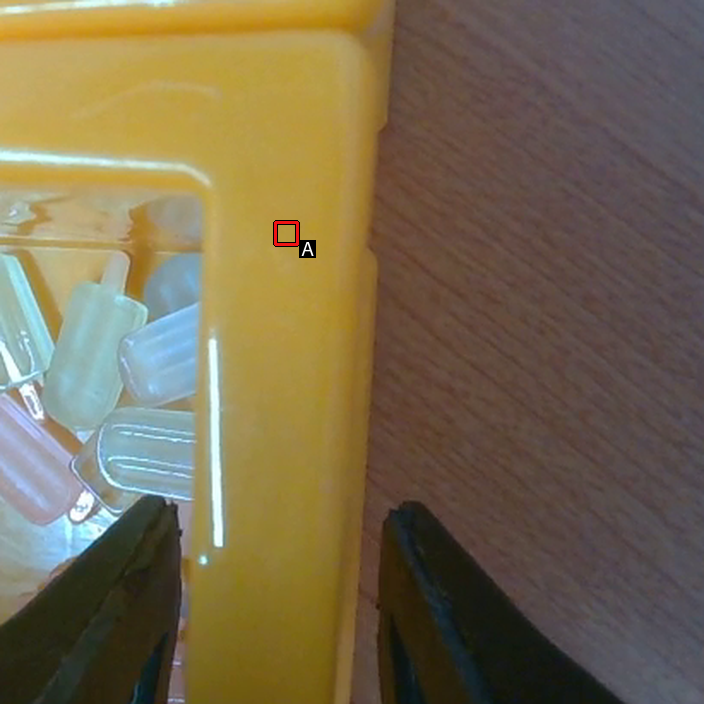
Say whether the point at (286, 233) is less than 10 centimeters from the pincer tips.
yep
